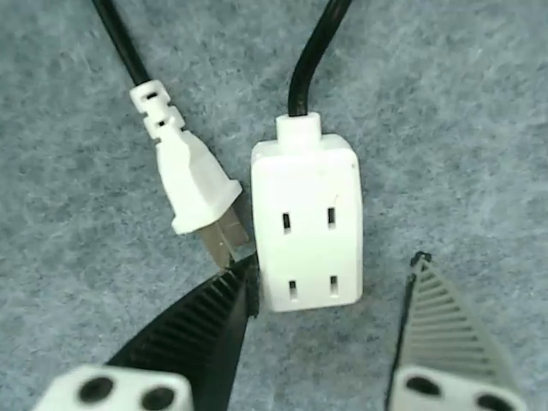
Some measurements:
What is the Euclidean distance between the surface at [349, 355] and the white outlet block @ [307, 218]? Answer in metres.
0.078 meters

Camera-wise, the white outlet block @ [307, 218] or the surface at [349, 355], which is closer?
the white outlet block @ [307, 218]

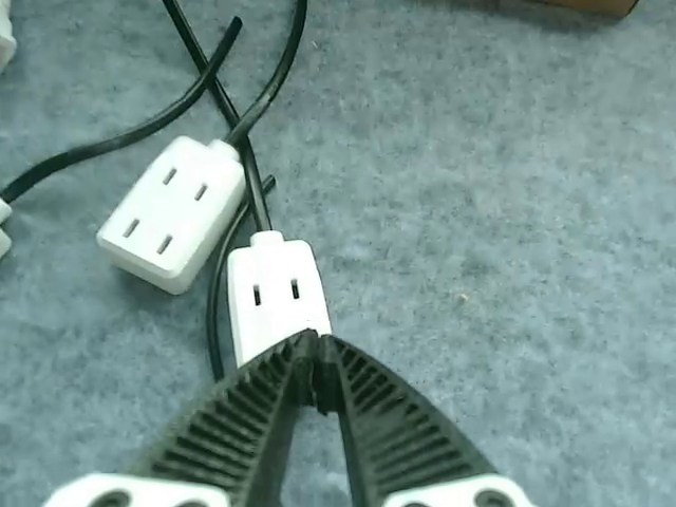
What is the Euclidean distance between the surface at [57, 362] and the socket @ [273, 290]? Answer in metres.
0.073 meters

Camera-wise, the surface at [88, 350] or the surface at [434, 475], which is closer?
the surface at [434, 475]

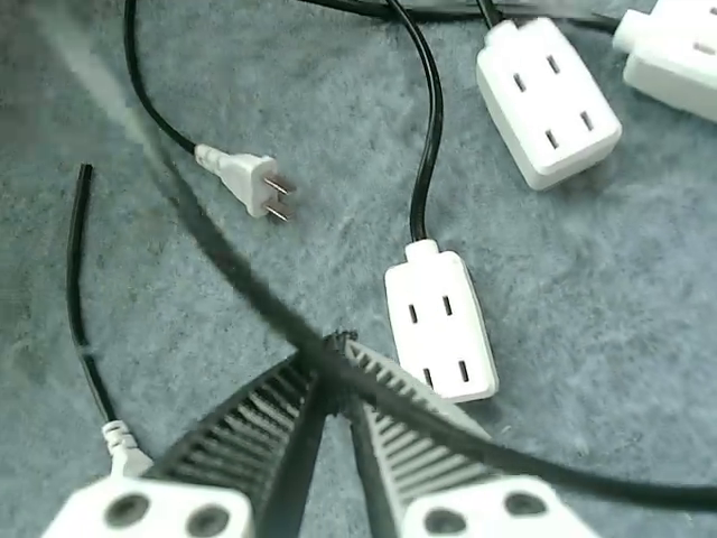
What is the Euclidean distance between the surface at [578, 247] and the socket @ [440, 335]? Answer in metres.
0.057 meters

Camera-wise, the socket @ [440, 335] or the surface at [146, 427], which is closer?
the socket @ [440, 335]

